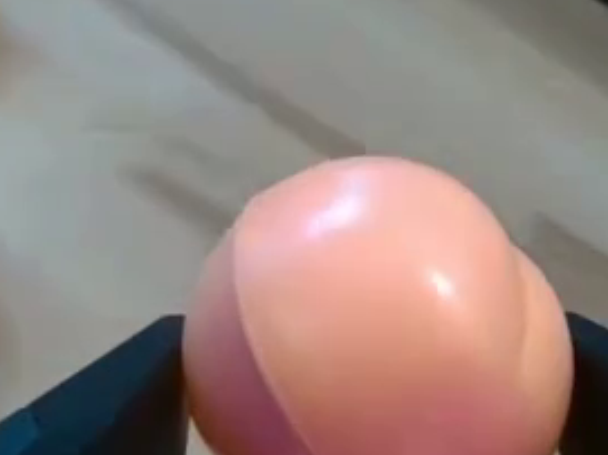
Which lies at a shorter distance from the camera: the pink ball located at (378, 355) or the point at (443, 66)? Pretty sure it's the pink ball located at (378, 355).
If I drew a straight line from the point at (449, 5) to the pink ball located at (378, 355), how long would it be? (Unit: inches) ~7.4 inches
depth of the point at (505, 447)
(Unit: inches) About 3.4 inches.
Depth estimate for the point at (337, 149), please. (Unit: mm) About 244 millimeters from the camera.
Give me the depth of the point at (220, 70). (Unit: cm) Maybe 25.0 centimeters.
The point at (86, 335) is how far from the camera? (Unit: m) Close to 0.245 meters.
